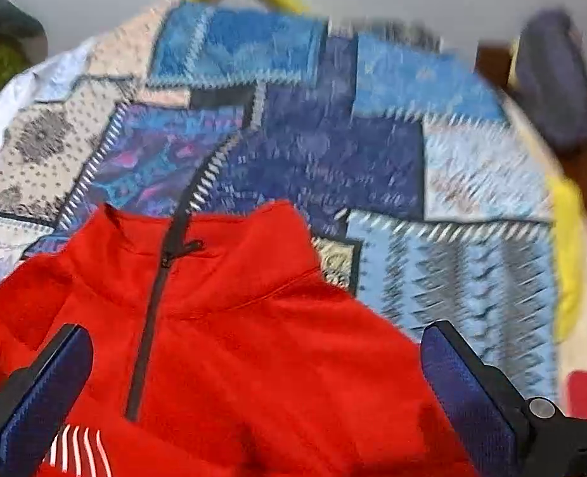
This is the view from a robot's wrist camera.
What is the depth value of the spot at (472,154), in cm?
The camera is 35.0 centimeters from the spot at (472,154).
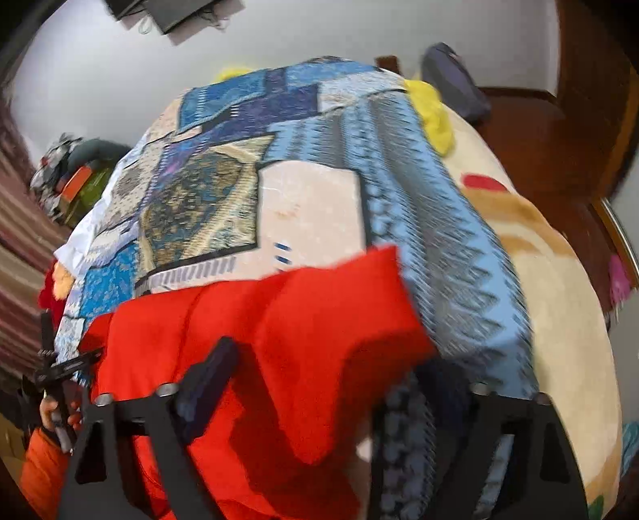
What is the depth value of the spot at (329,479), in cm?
The camera is 8.8 centimeters from the spot at (329,479).
